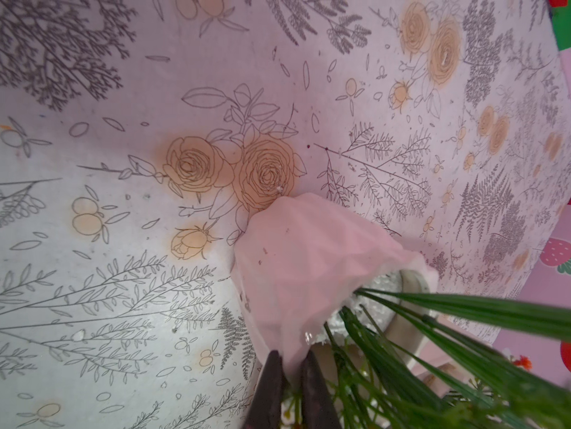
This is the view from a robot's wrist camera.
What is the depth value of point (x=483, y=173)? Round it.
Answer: It's roughly 27 cm from the lens.
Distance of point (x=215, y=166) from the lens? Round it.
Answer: Depth: 13 cm.
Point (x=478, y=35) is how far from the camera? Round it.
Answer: Approximately 19 cm.
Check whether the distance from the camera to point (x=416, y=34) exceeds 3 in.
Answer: Yes.
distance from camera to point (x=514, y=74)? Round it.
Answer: Roughly 24 cm.
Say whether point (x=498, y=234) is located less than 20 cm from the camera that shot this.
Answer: No.
